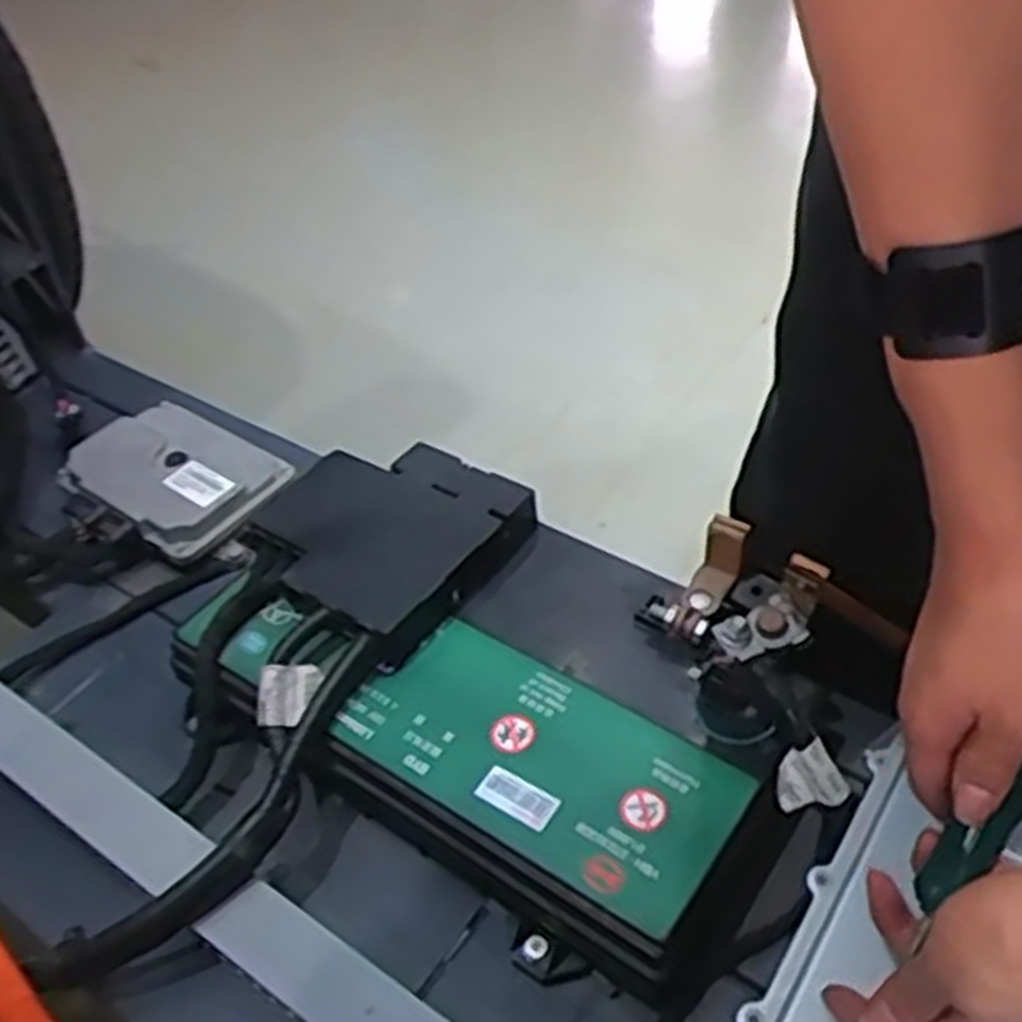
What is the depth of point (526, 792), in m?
0.585
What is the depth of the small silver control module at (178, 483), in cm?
82.1
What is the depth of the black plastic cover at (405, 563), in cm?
68.6
